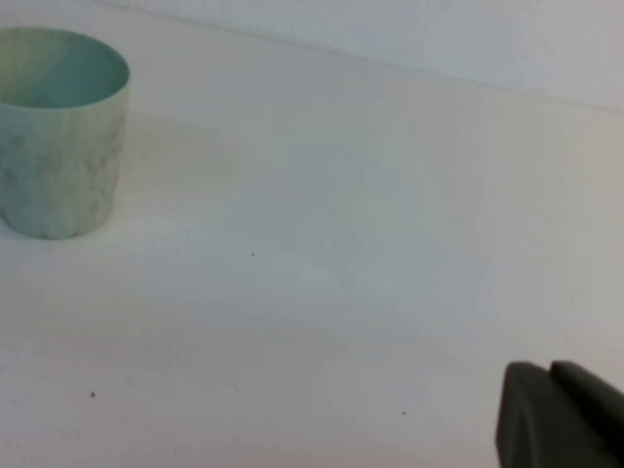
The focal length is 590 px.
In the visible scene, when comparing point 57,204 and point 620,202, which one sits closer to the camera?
point 57,204

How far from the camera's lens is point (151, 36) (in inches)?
20.38

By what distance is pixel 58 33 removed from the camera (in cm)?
30.5

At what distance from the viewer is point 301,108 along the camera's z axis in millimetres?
485

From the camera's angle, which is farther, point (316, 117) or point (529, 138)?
point (529, 138)

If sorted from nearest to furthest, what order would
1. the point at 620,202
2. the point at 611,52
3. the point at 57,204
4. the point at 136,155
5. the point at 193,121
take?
the point at 57,204 < the point at 136,155 < the point at 193,121 < the point at 620,202 < the point at 611,52

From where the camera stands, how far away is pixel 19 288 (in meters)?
0.289

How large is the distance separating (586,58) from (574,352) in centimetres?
38.1

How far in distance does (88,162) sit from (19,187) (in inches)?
1.40

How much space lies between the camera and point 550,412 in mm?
95

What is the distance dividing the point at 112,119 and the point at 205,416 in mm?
144

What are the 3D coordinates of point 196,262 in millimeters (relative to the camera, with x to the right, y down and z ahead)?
(-63, 9, 328)

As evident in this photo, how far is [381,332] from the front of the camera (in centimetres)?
32.1

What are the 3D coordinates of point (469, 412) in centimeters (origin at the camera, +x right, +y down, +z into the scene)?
(7.9, 8.3, 29.6)

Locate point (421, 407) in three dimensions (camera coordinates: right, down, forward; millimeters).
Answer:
(55, 79, 292)

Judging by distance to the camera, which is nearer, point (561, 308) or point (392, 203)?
point (561, 308)

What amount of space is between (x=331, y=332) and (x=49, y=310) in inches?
5.48

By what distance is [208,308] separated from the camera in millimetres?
307

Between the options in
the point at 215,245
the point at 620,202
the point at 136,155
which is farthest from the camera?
the point at 620,202

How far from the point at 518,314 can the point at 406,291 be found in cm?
7.0

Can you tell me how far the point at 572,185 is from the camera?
1.604 ft

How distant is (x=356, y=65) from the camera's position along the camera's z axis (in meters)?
0.567

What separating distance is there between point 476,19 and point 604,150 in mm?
172
